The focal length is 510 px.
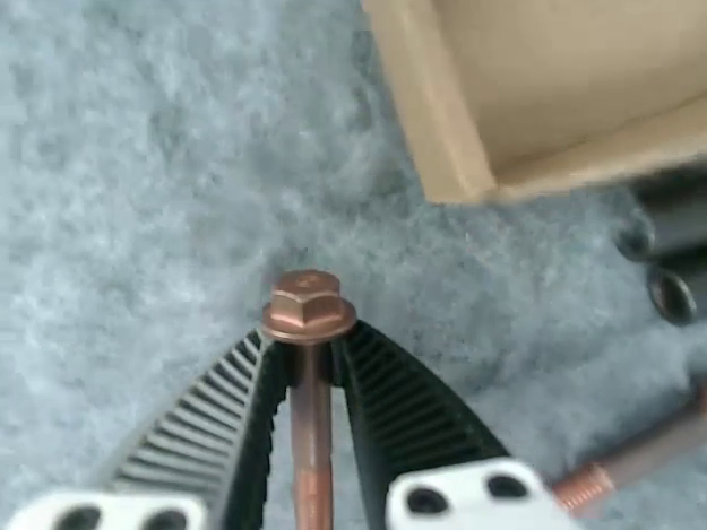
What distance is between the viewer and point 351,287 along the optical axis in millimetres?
141

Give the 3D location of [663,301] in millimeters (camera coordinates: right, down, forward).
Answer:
(84, 10, 142)

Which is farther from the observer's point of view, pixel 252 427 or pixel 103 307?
pixel 103 307

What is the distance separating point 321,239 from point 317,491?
6.3cm

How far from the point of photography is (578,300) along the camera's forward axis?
0.470ft

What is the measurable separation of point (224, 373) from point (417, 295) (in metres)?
0.060

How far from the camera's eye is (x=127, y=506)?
72mm

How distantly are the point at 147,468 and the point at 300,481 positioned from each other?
0.172ft

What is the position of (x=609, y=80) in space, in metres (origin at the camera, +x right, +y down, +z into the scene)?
(0.064, -0.046, 0.131)

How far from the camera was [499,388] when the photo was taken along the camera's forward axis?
0.492 ft

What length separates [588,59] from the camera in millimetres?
130

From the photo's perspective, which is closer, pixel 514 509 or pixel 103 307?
pixel 514 509

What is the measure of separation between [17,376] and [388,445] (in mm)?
115

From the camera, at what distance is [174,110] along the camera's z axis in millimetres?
128

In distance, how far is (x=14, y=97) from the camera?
0.413ft

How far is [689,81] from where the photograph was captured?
13.0 cm

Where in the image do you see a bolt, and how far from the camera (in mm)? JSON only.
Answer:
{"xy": [309, 390], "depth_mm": 119}
